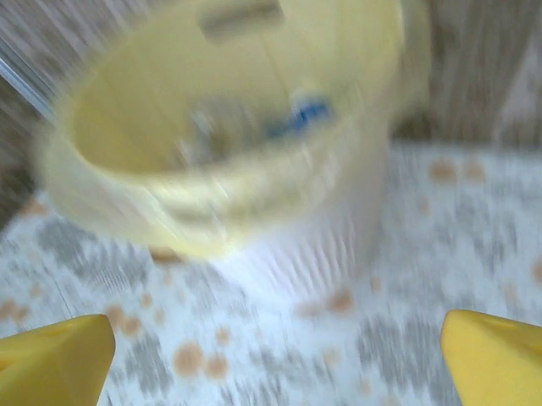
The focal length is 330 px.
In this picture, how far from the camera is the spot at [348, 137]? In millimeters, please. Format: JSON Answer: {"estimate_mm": 179}
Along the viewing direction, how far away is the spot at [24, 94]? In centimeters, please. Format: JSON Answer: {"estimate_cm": 71.1}
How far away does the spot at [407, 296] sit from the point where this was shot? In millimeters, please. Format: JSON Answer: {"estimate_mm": 398}
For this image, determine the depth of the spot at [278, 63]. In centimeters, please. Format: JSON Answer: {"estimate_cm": 38.6}
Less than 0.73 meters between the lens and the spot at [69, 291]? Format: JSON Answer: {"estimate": true}
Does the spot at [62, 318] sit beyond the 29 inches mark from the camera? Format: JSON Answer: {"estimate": false}
